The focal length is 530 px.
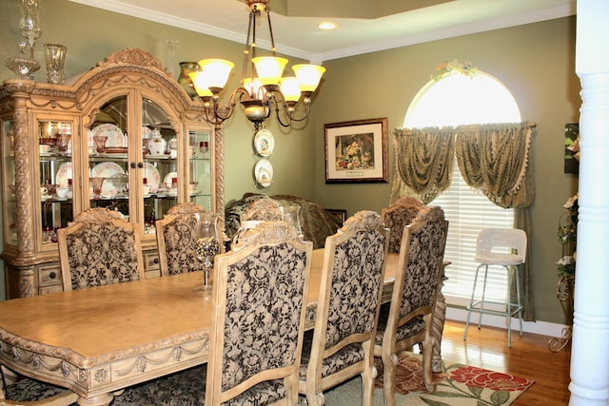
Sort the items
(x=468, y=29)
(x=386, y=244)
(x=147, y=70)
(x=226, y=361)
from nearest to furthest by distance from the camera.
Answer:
(x=226, y=361), (x=386, y=244), (x=147, y=70), (x=468, y=29)

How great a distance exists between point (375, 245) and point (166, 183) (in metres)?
2.21

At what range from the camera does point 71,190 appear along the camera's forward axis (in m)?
3.53

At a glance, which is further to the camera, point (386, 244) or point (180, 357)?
point (386, 244)

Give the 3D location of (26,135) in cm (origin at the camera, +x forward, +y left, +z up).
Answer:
(327, 173, 42)

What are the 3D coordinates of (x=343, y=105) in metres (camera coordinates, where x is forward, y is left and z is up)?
(5.82, -0.43, 1.08)

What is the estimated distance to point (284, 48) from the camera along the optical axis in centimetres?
555

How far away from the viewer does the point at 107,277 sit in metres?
2.84

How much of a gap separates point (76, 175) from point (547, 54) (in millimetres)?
3828

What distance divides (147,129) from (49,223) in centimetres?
100

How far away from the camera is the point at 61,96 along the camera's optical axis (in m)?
3.41

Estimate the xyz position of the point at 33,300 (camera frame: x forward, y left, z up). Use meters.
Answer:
(2.40, 1.23, -0.45)

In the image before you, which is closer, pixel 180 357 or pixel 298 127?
pixel 180 357

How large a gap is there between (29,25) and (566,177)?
13.8 feet

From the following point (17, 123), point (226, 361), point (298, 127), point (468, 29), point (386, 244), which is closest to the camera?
point (226, 361)

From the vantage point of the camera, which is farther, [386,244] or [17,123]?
[17,123]

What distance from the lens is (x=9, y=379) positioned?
2.40m

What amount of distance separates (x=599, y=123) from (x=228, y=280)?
4.71 ft

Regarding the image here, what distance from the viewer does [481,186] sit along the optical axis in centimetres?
479

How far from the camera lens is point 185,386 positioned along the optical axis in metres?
2.13

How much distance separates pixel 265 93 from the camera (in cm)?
298

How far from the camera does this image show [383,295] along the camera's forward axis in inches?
116

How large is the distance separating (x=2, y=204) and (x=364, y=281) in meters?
2.55
